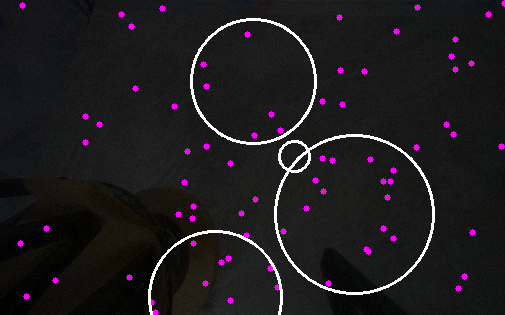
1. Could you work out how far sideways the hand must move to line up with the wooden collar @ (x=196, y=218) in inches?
1.2 inches to the left
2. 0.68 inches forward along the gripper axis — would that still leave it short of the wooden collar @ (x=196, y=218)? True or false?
true
